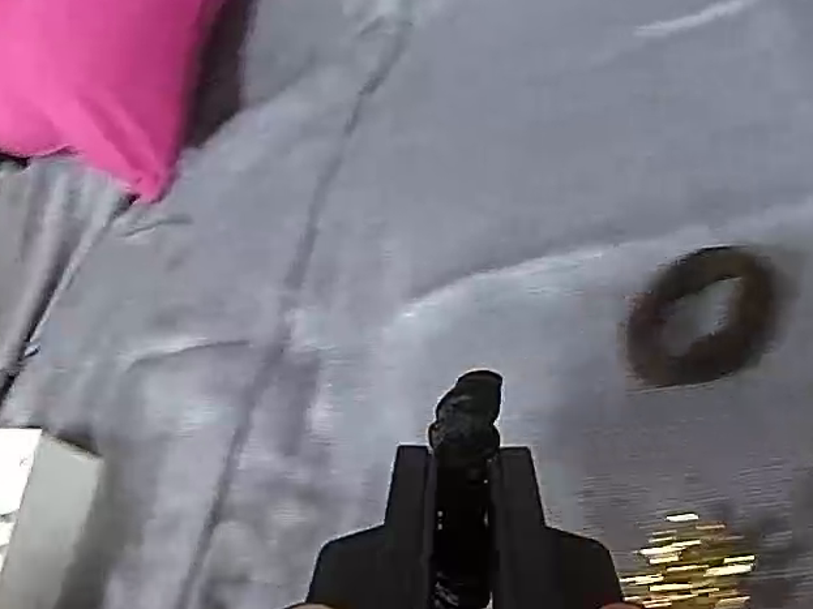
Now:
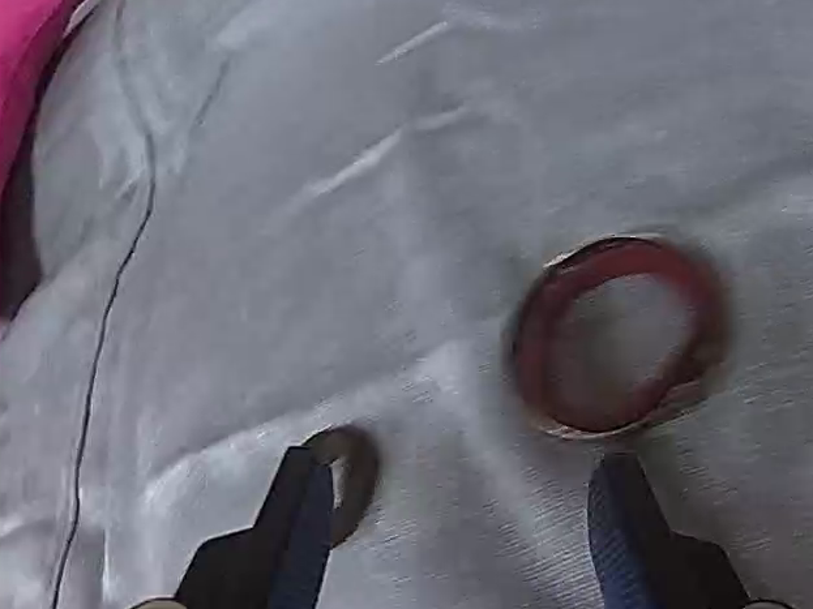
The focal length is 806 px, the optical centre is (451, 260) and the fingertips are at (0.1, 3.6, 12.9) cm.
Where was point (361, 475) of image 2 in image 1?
[754, 298]
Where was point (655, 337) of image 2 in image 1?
out of view
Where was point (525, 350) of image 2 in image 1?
out of view
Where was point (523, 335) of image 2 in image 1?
out of view
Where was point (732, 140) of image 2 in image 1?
out of view
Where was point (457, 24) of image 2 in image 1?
out of view
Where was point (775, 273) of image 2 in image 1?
out of view
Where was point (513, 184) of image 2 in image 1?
out of view
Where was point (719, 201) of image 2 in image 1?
out of view
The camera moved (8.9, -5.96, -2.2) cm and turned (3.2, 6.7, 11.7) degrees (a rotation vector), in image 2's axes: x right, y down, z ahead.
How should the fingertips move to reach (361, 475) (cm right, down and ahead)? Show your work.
Match in image 1: (754, 298)
Lens distortion: small
With the camera's turn undone = (754, 298) rotated by (-3.2, -6.7, -11.7) degrees = (657, 290)
Disparity in x = 657 - 361 = 296 px
Pixels from centre = 657 - 451 = 206 px
Depth = (focal length * move right - pixels from centre * move ahead) / disparity = (806 * 8.9 - 206 * (-2.2)) / 296 = (7173.4 - (-453.2)) / 296 = 7626.6 / 296 = 25.8 cm
Right of the camera ~ -3.0 cm
Down from the camera ~ 7.1 cm
From the fingertips = (right, down, depth) - fingertips = (-3.0, 7.1, 25.8) - (0.1, 3.6, 12.9) = (-3.1, 3.5, 12.9) cm
Between the fingers? no
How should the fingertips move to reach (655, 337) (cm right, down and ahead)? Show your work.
Match in image 1: out of view, so can't triangulate
Depth ~ 20.6 cm
Right of the camera ~ 5.4 cm
Down from the camera ~ 2.0 cm
From the fingertips = (right, down, depth) - fingertips = (5.4, 2.0, 20.6) - (0.1, 3.6, 12.9) = (5.3, -1.6, 7.7) cm
Between the fingers? no
